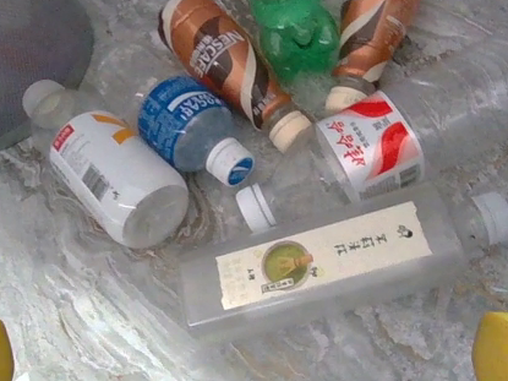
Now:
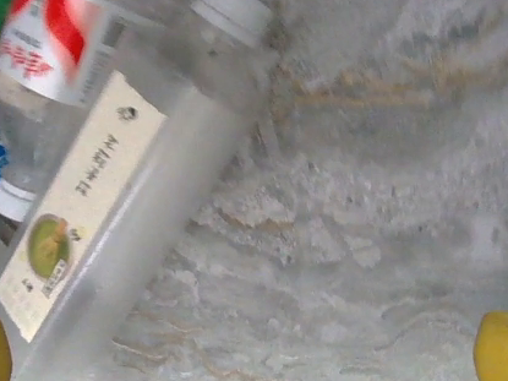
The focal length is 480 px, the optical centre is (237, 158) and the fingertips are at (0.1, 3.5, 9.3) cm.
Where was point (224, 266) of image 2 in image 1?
[356, 352]
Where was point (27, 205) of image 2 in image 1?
[264, 219]
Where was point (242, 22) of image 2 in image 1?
[499, 232]
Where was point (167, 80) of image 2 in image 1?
[444, 233]
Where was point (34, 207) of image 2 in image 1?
[288, 231]
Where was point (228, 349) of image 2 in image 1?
out of view
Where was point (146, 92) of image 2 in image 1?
[426, 229]
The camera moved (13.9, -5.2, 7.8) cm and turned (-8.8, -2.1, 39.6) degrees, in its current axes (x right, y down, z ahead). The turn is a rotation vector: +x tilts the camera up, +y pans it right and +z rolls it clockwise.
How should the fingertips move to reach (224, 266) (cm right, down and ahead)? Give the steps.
Same point in image 1: (356, 352)
Lens distortion: small
With the camera's turn undone = (356, 352) rotated by (8.8, 2.1, -39.6) degrees = (440, 157)
Parallax in x = 440 - 224 = 216 px
Pixels from centre = 440 - 237 = 203 px
Depth = (focal length * move right - pixels from centre * move ahead) / parallax = (480 * 13.9 - 203 * 7.8) / 216 = (6672 - 1583.4) / 216 = 5088.6 / 216 = 23.6 cm
Right of the camera = (x - centre x) * depth / focal length = (224 - 237) * 23.6 / 480 = -0.6 cm
Down from the camera = (y - centre y) * depth / focal length = (266 - 158) * 23.6 / 480 = 5.3 cm
From the fingertips = (right, down, depth) - fingertips = (-0.6, 5.3, 23.6) - (0.1, 3.5, 9.3) = (-0.7, 1.8, 14.3) cm
Is that point where the fingertips would close? no
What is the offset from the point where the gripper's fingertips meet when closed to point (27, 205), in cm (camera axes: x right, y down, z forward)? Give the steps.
Same point in image 1: (264, 219)
Lens distortion: small
With the camera's turn undone = (264, 219) rotated by (8.8, 2.1, -39.6) degrees = (288, 114)
Parallax in x = 288 - 27 = 261 px
Pixels from centre = 288 - 237 = 51 px
Depth = (focal length * move right - pixels from centre * move ahead) / parallax = (480 * 13.9 - 51 * 7.8) / 261 = (6672 - 397.8) / 261 = 6274.2 / 261 = 24.0 cm
Right of the camera = (x - centre x) * depth / focal length = (27 - 237) * 24.0 / 480 = -10.5 cm
Down from the camera = (y - centre y) * depth / focal length = (205 - 158) * 24.0 / 480 = 2.4 cm
From the fingertips = (right, down, depth) - fingertips = (-10.5, 2.4, 24.0) - (0.1, 3.5, 9.3) = (-10.6, -1.1, 14.7) cm
Is that point where the fingertips would close? no
